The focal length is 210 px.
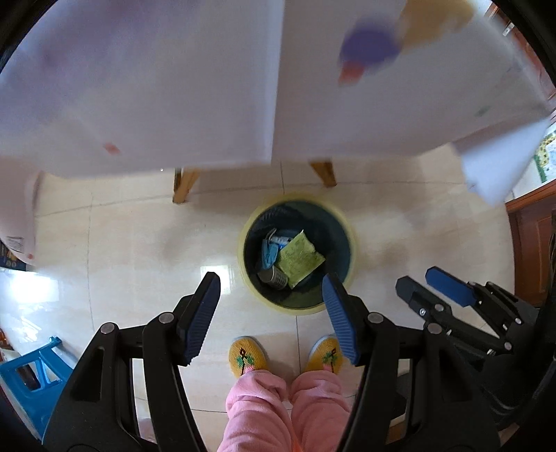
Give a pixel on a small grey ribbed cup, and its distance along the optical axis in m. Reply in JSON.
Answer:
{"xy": [274, 276], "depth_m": 0.566}

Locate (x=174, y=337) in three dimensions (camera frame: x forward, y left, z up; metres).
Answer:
(0.069, 0.039, -0.046)

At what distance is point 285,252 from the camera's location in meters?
0.601

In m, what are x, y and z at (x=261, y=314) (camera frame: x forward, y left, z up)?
(0.619, 0.038, -0.287)

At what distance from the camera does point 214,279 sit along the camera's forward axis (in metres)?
0.110

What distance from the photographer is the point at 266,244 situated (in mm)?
598

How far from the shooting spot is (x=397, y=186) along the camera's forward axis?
0.734m

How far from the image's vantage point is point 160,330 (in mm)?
66

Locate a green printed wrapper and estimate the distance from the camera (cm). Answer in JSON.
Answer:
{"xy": [300, 259], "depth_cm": 59.8}

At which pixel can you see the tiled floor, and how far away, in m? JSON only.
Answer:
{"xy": [139, 243], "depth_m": 0.644}

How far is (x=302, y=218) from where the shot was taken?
0.548 metres

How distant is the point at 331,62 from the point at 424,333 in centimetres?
12.0

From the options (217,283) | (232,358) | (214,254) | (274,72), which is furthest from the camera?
(214,254)

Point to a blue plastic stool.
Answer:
(48,401)

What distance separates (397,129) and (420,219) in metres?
0.771

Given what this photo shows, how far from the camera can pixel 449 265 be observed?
676 mm

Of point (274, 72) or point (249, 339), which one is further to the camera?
point (249, 339)

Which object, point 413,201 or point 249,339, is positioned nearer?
point 249,339

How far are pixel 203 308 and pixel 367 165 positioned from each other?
2.626ft

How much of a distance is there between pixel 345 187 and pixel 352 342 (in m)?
0.704

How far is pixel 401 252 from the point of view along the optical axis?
0.678 metres
